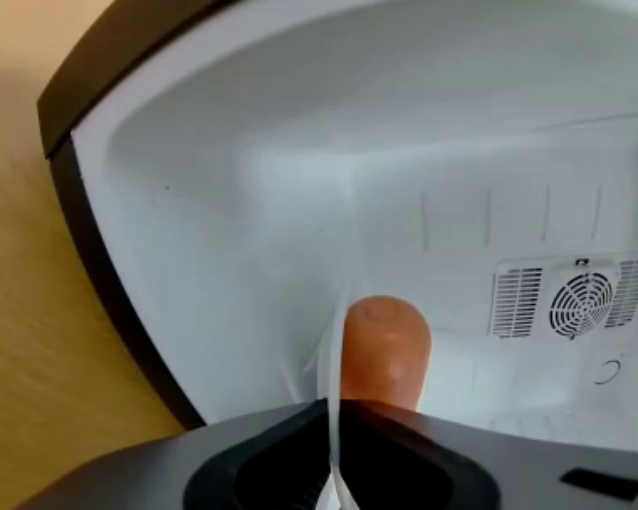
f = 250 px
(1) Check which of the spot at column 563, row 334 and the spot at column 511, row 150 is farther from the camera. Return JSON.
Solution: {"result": "spot at column 563, row 334"}
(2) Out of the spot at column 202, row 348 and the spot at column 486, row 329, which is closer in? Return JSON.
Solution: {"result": "spot at column 202, row 348"}
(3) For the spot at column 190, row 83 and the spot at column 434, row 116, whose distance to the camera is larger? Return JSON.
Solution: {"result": "spot at column 434, row 116"}
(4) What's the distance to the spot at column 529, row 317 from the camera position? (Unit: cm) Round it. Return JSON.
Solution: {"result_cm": 22}
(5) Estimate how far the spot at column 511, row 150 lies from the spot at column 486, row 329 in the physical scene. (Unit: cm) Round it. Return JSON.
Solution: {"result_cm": 19}
